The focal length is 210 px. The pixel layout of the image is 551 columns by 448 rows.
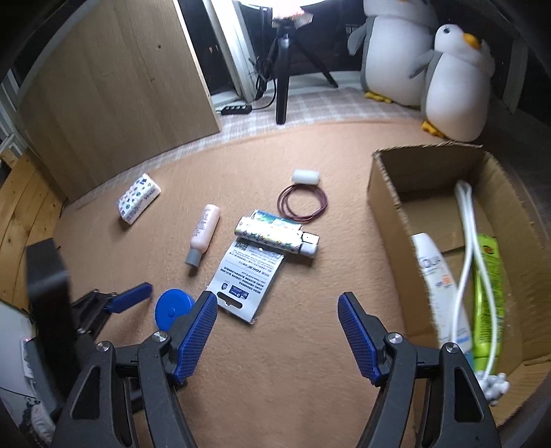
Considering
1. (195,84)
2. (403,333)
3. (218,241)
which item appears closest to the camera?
(403,333)

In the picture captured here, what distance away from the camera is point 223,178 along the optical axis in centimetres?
27.9

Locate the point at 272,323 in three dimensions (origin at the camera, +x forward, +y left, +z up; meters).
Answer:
(0.178, 0.004, -0.076)

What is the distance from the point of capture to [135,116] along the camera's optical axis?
29.4 cm

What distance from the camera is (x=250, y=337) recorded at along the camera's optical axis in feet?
0.57

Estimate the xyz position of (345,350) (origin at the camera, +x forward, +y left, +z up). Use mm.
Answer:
(153, -58, -94)

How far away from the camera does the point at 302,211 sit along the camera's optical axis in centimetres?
22.6

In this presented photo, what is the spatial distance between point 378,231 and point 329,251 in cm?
5.6

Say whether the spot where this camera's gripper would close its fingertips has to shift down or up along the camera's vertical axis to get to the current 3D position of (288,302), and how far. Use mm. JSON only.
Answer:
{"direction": "down", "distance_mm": 21}

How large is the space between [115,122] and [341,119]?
0.44 metres

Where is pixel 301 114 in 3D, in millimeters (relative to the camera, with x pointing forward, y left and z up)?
(327, -44, 218)

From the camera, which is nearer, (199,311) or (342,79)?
(199,311)

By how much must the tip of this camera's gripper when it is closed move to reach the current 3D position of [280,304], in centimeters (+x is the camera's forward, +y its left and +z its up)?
(5.6, -0.3, -2.3)

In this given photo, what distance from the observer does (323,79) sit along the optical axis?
1.204 ft

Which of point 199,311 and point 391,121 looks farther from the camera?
point 391,121

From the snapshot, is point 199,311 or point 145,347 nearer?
point 145,347

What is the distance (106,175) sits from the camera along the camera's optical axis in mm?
384

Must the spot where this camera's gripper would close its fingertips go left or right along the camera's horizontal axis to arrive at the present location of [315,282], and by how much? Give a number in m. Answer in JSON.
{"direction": "right", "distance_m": 0.035}

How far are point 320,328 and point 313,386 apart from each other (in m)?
0.05

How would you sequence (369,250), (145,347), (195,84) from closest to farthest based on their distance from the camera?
(145,347) → (369,250) → (195,84)

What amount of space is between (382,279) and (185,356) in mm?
170

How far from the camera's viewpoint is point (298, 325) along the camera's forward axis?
0.17 metres

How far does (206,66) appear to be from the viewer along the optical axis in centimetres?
34.0

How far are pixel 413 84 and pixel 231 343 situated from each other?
0.46m

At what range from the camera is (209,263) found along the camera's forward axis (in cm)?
22.0

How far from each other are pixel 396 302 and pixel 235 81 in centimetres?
48.1

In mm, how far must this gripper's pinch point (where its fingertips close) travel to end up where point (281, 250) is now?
78
